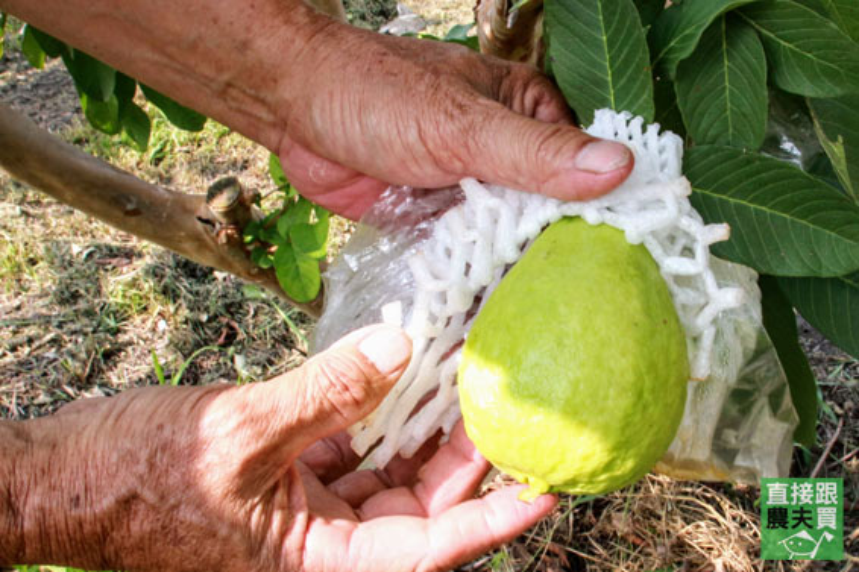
### For a two-finger grasp, how wide is the green guava fruit?
A. 4.9 cm B. 23.2 cm C. 8.3 cm D. 13.9 cm
C.

### What's the distance from my viewpoint to the green guava fruit?
A. 41.5 cm B. 23.2 cm
A.

